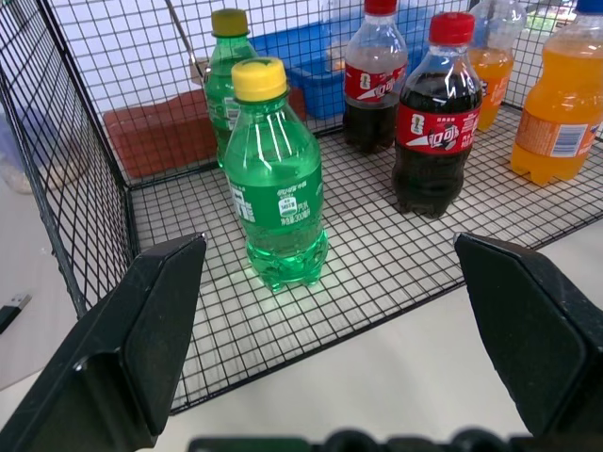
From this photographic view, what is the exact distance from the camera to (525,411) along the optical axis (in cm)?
7.4

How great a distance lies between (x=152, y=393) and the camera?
6.7cm

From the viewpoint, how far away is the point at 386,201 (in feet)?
1.206

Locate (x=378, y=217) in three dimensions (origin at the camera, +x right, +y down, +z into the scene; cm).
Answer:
(7.2, -1.0, 35.1)

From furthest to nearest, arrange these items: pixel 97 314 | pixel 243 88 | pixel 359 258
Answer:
pixel 359 258
pixel 243 88
pixel 97 314

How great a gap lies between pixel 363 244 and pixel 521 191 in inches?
6.96

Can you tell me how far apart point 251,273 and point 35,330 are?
175mm

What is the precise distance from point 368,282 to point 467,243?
200 millimetres

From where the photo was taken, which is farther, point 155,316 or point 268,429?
point 268,429

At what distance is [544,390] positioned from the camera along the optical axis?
6.8cm

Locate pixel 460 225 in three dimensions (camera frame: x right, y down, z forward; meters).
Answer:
(0.144, -0.002, 0.337)

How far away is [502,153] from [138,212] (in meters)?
0.407

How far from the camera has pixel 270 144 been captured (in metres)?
0.217

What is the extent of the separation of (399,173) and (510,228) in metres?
0.112

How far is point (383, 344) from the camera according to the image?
0.253 m

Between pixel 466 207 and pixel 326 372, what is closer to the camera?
pixel 326 372

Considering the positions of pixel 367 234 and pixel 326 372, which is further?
pixel 367 234

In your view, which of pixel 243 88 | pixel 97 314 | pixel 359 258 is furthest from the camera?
pixel 359 258

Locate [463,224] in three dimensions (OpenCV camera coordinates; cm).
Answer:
(14.7, -0.3, 33.7)

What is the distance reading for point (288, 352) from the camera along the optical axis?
25.4cm

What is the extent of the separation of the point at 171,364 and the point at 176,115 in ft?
1.253

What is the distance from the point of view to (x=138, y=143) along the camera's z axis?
1.309 feet

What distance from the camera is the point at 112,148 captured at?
0.396 meters
